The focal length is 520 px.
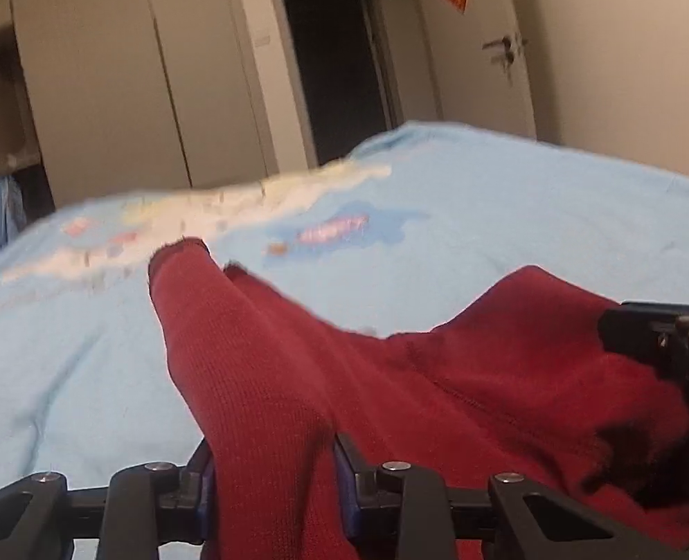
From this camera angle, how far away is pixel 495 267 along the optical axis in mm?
543

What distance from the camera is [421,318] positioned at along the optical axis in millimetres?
467

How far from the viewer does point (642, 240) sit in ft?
1.75

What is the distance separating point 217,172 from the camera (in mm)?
2809

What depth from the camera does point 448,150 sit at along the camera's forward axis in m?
1.23

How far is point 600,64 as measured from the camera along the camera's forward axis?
1.98 meters

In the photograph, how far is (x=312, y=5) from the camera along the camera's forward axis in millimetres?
4033

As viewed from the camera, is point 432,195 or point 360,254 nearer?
point 360,254

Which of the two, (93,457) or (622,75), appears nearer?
(93,457)

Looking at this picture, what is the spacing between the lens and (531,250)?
1.862ft

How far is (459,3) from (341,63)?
6.881ft

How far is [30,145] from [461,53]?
2710 millimetres

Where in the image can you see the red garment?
(273, 396)

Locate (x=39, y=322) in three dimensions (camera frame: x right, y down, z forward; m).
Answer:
(-0.439, 0.057, 0.652)

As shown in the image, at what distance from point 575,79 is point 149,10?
2.27 meters

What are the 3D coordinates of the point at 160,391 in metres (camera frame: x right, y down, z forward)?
(-0.153, 0.093, 0.407)

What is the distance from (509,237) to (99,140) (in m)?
2.66

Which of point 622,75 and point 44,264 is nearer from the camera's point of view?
point 44,264
